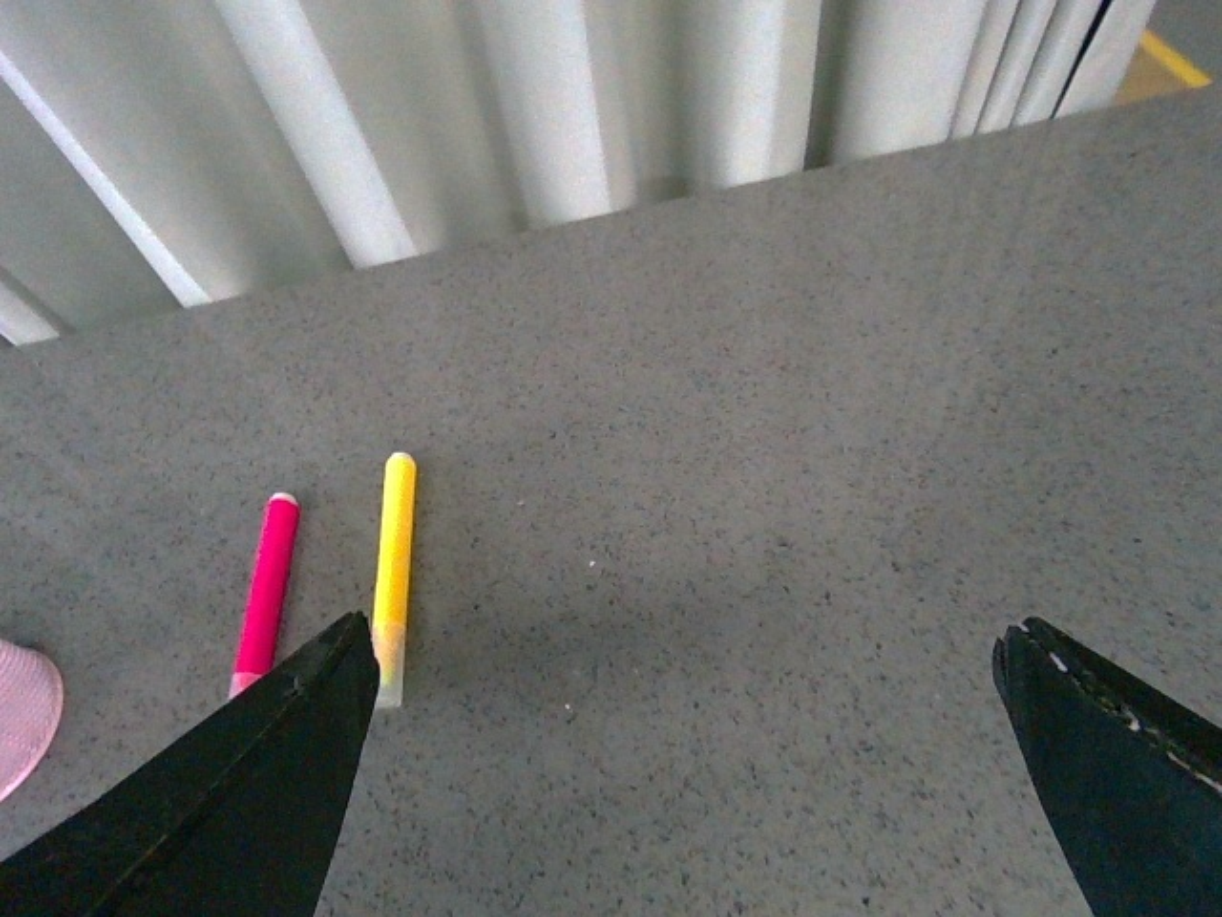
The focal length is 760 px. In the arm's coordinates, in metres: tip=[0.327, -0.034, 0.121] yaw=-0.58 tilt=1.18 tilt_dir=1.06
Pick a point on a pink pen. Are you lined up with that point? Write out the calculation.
Pink pen: pixel (273, 558)
Going straight down, the gripper lands at: (717, 896)
Error right in the image ≈ -0.206 m
Error up in the image ≈ 0.145 m
Image right, in the arm's axes = (cos(yaw), sin(yaw)) = (cos(-0.58), sin(-0.58)) = (0.836, -0.548)
Image up, in the arm's axes = (-sin(yaw), cos(yaw)) = (0.548, 0.836)
Move = error right × image right + error up × image up = -0.206 × (0.836, -0.548) + 0.145 × (0.548, 0.836) = (-0.093, 0.234) m
Target = tip + move = (0.327, -0.034) + (-0.093, 0.234) = (0.234, 0.200) m
Distance to move = √((-0.093)² + 0.234²) = 0.252 m
Lined up (within 0.02 m)? 0.252 ≥ 0.02, so no
